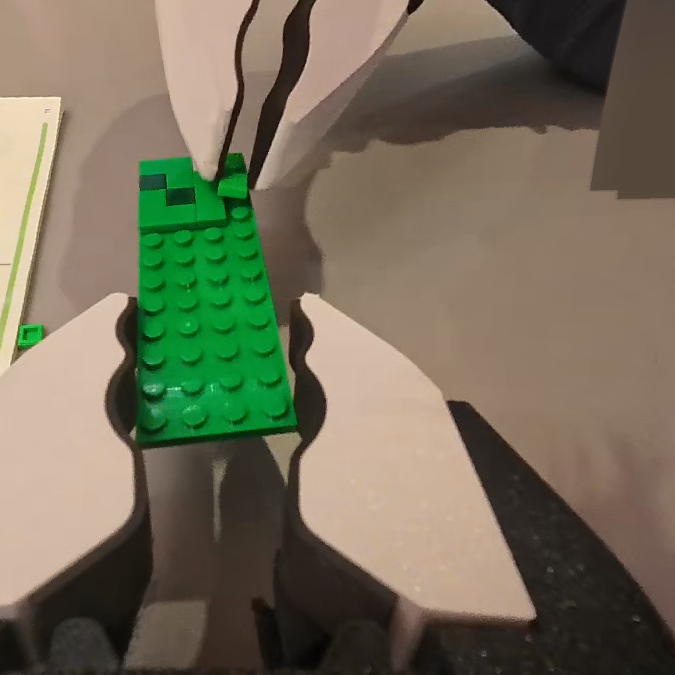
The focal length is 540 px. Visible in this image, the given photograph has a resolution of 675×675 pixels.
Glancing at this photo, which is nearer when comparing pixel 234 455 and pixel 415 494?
pixel 415 494

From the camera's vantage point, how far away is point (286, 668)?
140mm

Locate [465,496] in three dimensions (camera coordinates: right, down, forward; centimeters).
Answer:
(1.7, 2.2, 8.2)

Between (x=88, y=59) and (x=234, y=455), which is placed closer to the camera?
(x=234, y=455)

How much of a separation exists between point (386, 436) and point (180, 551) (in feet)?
0.291

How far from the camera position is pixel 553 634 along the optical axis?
67 millimetres

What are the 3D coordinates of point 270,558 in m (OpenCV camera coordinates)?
(-0.020, 0.063, 0.153)

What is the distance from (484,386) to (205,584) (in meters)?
0.114

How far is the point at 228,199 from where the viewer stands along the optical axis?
154mm

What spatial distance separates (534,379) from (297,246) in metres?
0.098

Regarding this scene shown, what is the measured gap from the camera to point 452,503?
8.1cm

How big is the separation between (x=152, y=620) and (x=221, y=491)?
3.9cm

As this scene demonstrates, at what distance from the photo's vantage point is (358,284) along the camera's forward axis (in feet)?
0.709

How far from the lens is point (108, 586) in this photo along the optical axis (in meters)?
0.065

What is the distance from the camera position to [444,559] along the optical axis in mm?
72

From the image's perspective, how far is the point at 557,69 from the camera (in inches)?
13.00
